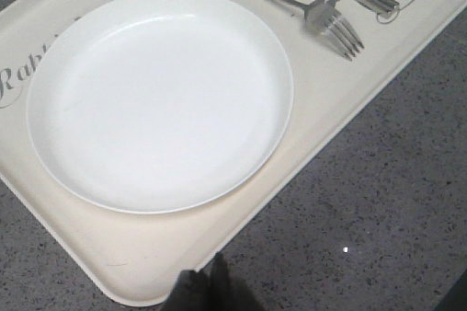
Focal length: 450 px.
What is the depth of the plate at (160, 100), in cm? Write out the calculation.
Physical size ≈ 18.3 cm
Edges: (27, 106), (290, 106)
Size in the image = 290 − 27 = 263 px
Distance = focal length × physical size / size in the image = 450 × 18.3 / 263 = 31.3 cm
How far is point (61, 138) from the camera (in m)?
0.322
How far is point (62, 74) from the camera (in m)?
0.339
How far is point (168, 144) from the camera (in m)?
0.314
